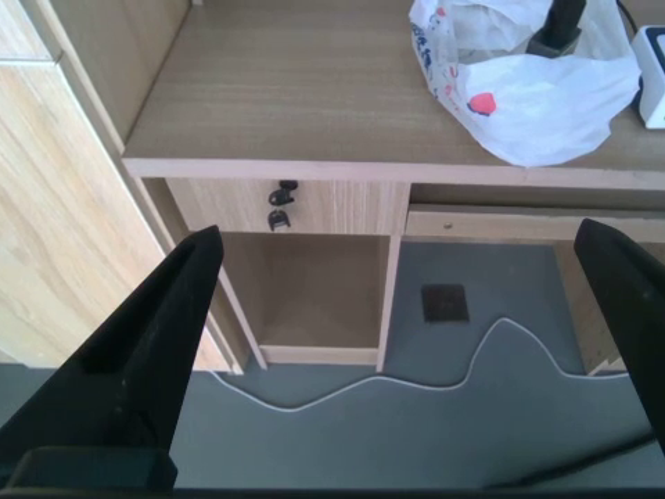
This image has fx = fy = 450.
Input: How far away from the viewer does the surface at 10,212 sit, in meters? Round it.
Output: Estimated at 0.59 meters.
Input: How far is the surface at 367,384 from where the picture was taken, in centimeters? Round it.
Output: 105 centimeters or so.
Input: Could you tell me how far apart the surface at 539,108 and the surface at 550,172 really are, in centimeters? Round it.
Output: Roughly 9 centimeters.
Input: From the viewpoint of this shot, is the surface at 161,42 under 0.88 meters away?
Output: Yep.
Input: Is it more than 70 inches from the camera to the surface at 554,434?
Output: Nope.
